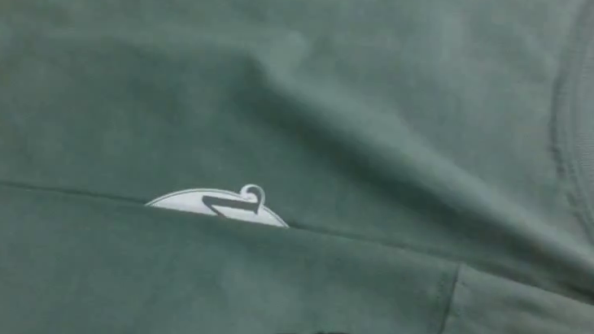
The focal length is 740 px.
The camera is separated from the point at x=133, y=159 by 28.4 centimetres.
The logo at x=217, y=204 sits 27.5 centimetres from the camera.
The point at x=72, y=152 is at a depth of 28.6 centimetres.
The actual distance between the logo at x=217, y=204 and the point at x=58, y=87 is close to 8.3 centimetres.
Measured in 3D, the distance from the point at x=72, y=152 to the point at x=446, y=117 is 14.4 centimetres.
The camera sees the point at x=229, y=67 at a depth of 29.7 centimetres.
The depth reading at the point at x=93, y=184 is 28.1 centimetres.
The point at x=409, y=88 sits 28.9 centimetres from the camera.
